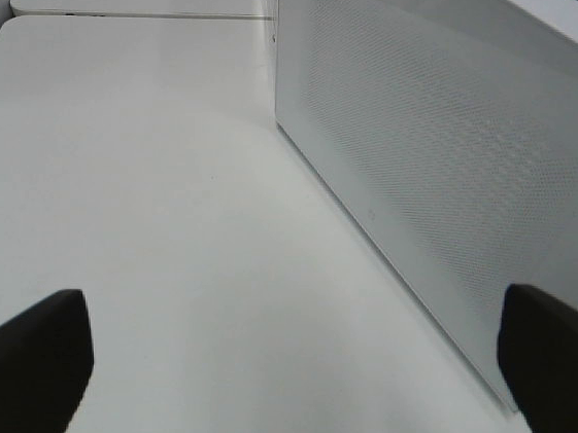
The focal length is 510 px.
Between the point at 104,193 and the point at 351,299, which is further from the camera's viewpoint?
the point at 104,193

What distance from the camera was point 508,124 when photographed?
0.881ft

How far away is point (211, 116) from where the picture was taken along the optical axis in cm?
55.4

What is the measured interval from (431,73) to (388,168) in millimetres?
94

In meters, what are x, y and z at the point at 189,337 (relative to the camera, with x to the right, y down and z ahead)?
(-0.075, 0.091, 0.390)

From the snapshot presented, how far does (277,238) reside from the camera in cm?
45.1

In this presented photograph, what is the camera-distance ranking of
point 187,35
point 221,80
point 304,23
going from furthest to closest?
point 187,35
point 221,80
point 304,23

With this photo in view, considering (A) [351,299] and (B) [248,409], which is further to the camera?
(A) [351,299]

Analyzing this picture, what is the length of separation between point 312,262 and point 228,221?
87mm

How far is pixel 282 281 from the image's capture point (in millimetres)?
423

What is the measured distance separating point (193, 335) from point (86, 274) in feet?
0.353

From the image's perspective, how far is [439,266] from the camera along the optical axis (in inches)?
14.69

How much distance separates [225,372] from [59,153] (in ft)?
0.945

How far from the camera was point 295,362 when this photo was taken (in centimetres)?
37.9

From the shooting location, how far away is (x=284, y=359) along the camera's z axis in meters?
0.381

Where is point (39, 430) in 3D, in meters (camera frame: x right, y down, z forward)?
(-0.048, 0.041, 0.101)

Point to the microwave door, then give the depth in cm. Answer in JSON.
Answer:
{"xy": [435, 143], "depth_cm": 32.6}

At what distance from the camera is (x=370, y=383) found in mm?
371
